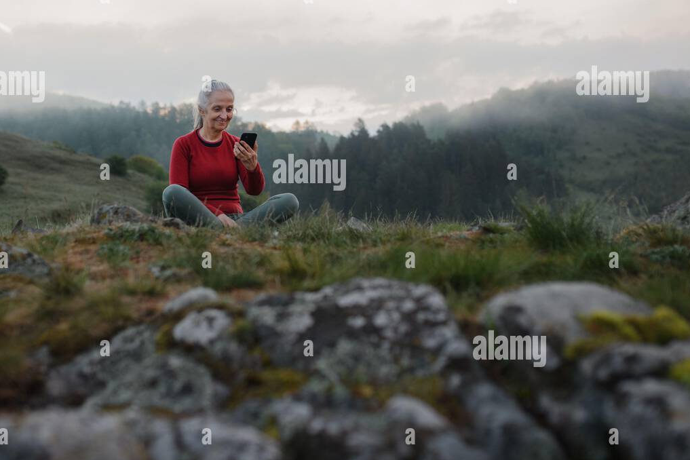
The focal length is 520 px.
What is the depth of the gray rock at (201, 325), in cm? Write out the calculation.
Edge pixels: (179, 342), (225, 311)
Physical size ≈ 32.3 cm
Size in the image = sqrt((225 - 179)^2 + (342 - 311)^2) = 55 px
Depth = focal length * physical size / size in the image = 520 * 32.3 / 55 = 305.4 cm
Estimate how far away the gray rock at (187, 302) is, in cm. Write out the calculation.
Edge pixels: (162, 309), (218, 294)
Physical size ≈ 37.8 cm
Size in the image = sqrt((218 - 162)^2 + (309 - 294)^2) = 58 px
Depth = focal length * physical size / size in the image = 520 * 37.8 / 58 = 338.9 cm
